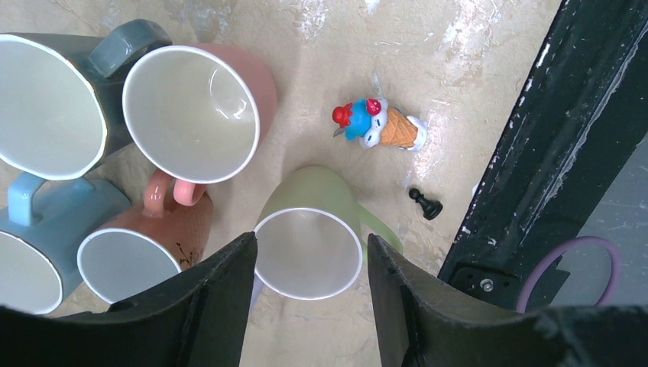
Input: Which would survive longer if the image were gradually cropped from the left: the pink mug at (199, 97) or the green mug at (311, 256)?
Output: the green mug
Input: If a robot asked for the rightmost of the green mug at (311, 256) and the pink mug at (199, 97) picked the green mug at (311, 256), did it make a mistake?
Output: no
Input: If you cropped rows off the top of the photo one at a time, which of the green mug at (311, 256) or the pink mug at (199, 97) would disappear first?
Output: the pink mug
